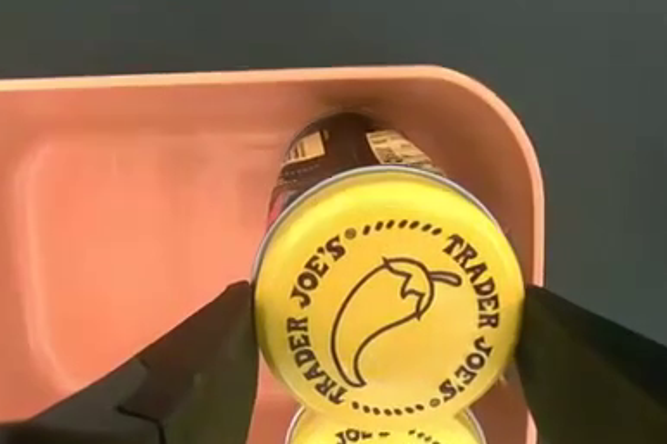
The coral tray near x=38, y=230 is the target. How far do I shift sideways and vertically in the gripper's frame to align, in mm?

You'd move 135 millimeters left and 33 millimeters down.

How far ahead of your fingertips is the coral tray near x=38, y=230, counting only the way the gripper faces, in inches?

4.8 inches ahead.

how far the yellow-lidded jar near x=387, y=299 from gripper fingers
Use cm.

Around 1.4 centimeters to the yellow-lidded jar near x=387, y=299.

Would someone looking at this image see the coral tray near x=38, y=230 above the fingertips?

Yes.

